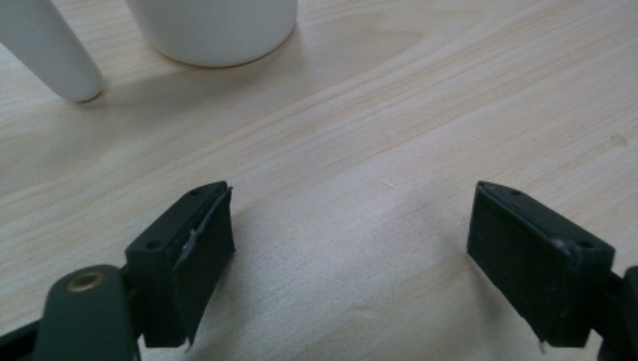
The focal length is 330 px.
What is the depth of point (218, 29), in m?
0.121
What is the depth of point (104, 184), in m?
0.113
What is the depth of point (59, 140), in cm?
12.0
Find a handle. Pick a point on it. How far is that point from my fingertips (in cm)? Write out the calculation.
Where the fingertips would meet: pixel (347, 202), depth ≈ 11.4 cm
Handle: pixel (38, 36), depth ≈ 10.9 cm
Ahead = object depth − fingertip depth = 10.9 − 11.4 = -0.5 cm
Right of the fingertips ≈ -10.4 cm
Down from the fingertips ≈ -5.6 cm
Distance = √(ahead² + right² + down²) = √((-0.5)² + (-10.4)² + (-5.6)²) = 11.8 cm
